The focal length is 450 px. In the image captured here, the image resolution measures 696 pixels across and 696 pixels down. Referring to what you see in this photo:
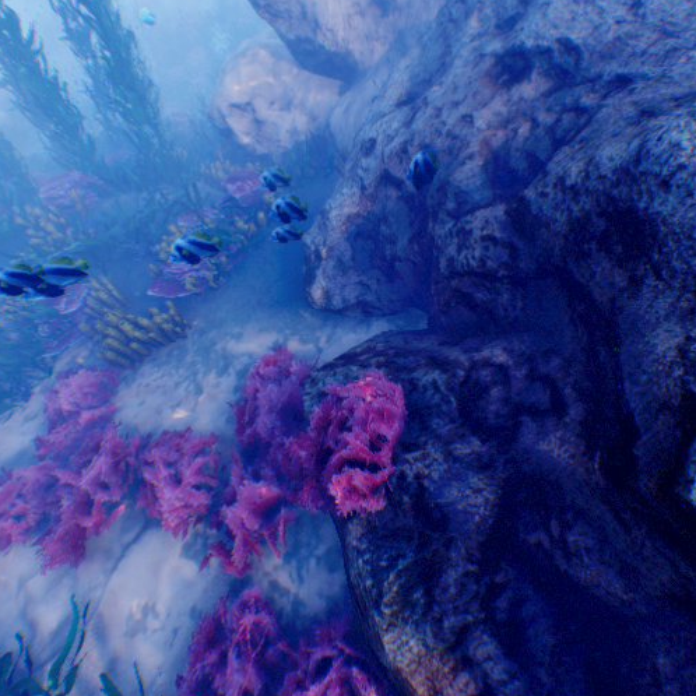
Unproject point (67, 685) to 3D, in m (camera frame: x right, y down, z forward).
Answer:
(-2.91, 3.49, 5.14)

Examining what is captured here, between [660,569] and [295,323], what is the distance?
5457 millimetres

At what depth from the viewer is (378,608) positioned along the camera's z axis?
3746 mm

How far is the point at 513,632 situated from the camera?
12.2 feet

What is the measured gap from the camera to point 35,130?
21343mm

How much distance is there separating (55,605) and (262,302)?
4845mm

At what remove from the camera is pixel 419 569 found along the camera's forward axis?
3.89m

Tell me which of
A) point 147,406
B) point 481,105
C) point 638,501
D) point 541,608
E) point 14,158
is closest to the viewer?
point 638,501

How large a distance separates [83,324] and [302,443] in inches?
247

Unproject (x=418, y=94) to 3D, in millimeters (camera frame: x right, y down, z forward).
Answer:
(1215, -4361, 7255)

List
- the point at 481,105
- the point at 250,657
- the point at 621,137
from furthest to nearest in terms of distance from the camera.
the point at 481,105 → the point at 250,657 → the point at 621,137

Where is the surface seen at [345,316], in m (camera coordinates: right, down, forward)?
(-0.02, -0.53, 7.13)

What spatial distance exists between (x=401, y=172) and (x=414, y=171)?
52.6 inches

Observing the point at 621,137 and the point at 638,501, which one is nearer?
the point at 638,501

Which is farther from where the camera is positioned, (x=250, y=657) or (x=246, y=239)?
(x=246, y=239)

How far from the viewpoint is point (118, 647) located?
17.9ft

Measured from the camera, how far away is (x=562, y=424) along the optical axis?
3886mm

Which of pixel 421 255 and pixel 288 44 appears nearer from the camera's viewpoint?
pixel 421 255

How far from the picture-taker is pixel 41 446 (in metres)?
7.53

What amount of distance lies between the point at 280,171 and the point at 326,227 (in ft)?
4.03

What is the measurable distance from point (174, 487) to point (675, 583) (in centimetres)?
512

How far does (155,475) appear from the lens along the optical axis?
234 inches

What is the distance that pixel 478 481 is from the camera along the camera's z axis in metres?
4.12
